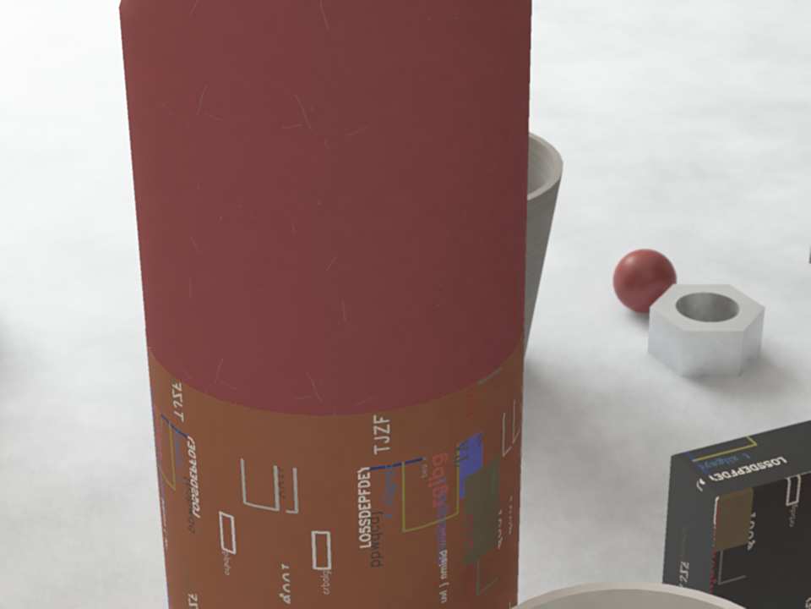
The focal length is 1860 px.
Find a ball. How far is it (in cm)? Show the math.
Position in the image: (643, 278)
Opposite edges: (620, 301), (664, 254)
Apparent size = sqrt((664 - 620)^2 + (301 - 254)^2) = 64 px
Real size: about 2.6 cm
Distance = focal length * real size / apparent size = 1860 * 2.6 / 64 = 75.6 cm
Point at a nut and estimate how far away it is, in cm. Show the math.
Position in the image: (705, 330)
Opposite edges: (649, 330), (762, 330)
Apparent size = 762 - 649 = 113 px
Real size: about 4.3 cm
Distance = focal length * real size / apparent size = 1860 * 4.3 / 113 = 70.8 cm
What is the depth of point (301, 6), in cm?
35.9
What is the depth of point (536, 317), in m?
0.758
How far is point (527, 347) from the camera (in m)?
0.736
